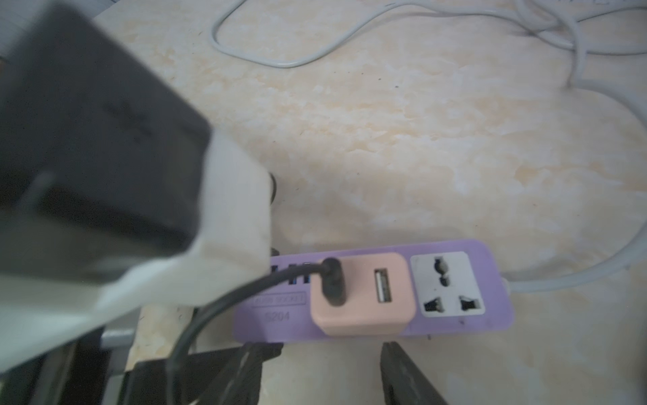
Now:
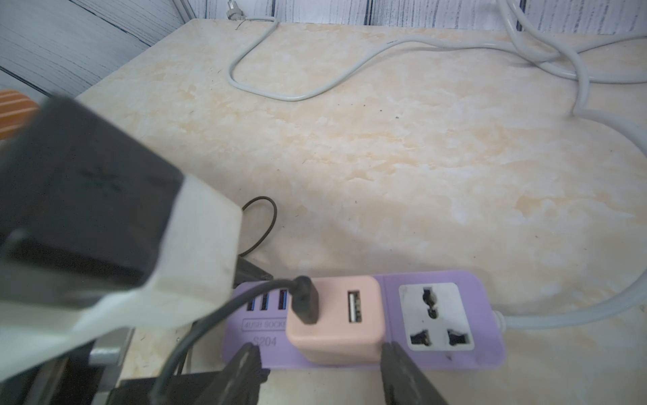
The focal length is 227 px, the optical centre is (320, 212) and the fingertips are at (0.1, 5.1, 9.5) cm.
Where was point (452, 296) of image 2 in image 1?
[463, 265]
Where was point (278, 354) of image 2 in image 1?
[292, 329]
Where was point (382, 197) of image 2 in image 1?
[384, 168]
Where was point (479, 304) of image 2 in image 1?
[488, 271]
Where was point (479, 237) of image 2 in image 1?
[480, 206]
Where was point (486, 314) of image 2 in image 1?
[495, 280]
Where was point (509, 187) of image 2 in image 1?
[508, 157]
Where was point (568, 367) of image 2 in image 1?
[565, 324]
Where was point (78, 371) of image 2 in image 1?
[89, 356]
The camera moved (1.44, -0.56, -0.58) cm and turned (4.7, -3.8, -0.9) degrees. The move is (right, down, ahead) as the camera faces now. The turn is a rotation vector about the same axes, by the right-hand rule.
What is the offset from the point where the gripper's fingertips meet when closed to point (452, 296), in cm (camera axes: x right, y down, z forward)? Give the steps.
In image 1: (463, 265)
Lens distortion: small
Without the rotation = (463, 265) rotated by (-4.7, 3.8, 0.9) degrees = (488, 291)
Shift in x = 488 − 452 = 36 px
Pixels from centre = 488 − 320 = 168 px
Depth = (focal length × move right − pixels from centre × move ahead) ÷ shift = (227 × 1.44 − 168 × (-0.58)) ÷ 36 = (326.88 − (-97.44)) ÷ 36 = 424.32 ÷ 36 = 11.8 cm
Right of the camera ≈ 6.9 cm
Down from the camera ≈ 4.1 cm
From the fingertips = (right, down, depth) − fingertips = (6.9, 4.1, 11.8) − (0.1, 5.1, 9.5) = (6.8, -1.0, 2.3) cm
Would closing now pinch that exact spot? no
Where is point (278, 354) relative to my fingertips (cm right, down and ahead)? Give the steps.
In image 1: (292, 329)
Lens distortion: small
Without the rotation = (292, 329) rotated by (-4.7, 3.8, 0.9) degrees = (304, 352)
Shift in x = 304 − 278 = 26 px
Pixels from centre = 304 − 320 = -16 px
Depth = (focal length × move right − pixels from centre × move ahead) ÷ shift = (227 × 1.44 − (-16) × (-0.58)) ÷ 26 = (326.88 − 9.28) ÷ 26 = 317.6 ÷ 26 = 12.2 cm
Right of the camera ≈ -2.2 cm
Down from the camera ≈ 7.1 cm
From the fingertips = (right, down, depth) − fingertips = (-2.2, 7.1, 12.2) − (0.1, 5.1, 9.5) = (-2.3, 2.0, 2.7) cm
Would closing now pinch that exact spot? no
